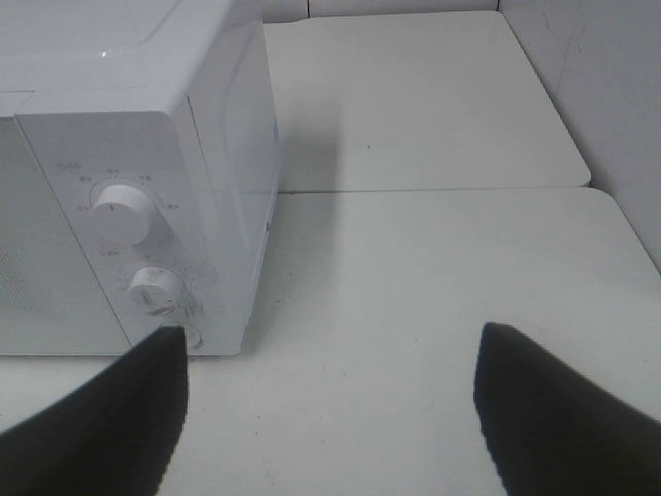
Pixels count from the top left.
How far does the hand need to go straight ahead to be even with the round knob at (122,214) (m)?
Approx. 0.207 m
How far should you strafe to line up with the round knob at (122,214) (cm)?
Left by 12.6 cm
